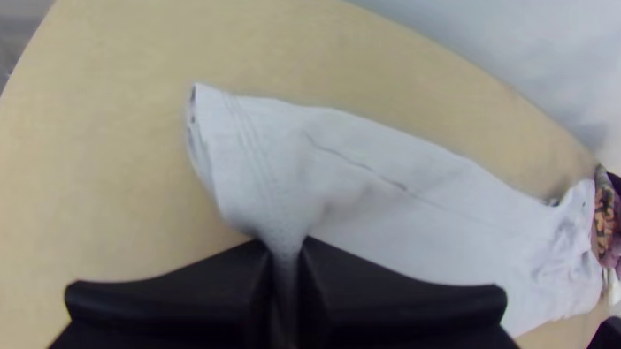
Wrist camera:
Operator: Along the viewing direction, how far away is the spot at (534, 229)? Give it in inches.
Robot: 12.5 in
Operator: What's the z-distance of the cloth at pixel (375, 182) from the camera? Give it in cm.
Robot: 24.6 cm
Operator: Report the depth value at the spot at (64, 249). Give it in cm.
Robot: 16.1 cm
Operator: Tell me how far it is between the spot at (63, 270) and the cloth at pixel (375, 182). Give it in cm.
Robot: 25.2 cm
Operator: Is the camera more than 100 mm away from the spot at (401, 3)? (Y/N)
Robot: Y
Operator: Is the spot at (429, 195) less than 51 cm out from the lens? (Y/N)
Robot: Y
